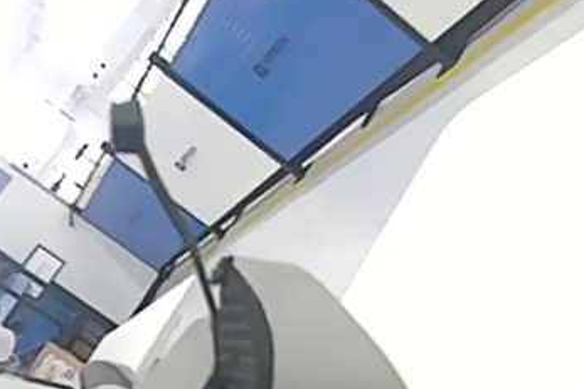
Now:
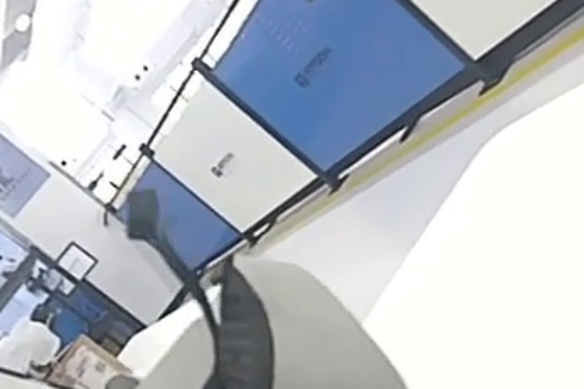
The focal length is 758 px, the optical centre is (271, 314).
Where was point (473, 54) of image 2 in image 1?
[430, 36]
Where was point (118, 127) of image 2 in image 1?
[78, 126]
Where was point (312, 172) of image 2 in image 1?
[275, 162]
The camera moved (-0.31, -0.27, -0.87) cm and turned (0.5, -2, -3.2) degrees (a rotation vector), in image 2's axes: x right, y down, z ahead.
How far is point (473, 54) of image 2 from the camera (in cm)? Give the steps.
In image 1: (430, 36)
Lens distortion: small
Without the rotation = (430, 36) rotated by (-0.5, 2, 3.2) degrees = (473, 51)
Parallax in y = 51 - 54 = -3 px, too small to triangulate
Depth ≈ 283.8 cm
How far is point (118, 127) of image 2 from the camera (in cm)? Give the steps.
In image 1: (78, 126)
Lens distortion: small
Without the rotation = (78, 126) rotated by (-0.5, 2, 3.2) degrees = (117, 125)
Parallax in y = 125 - 127 = -2 px, too small to triangulate
Depth ≈ 571.3 cm
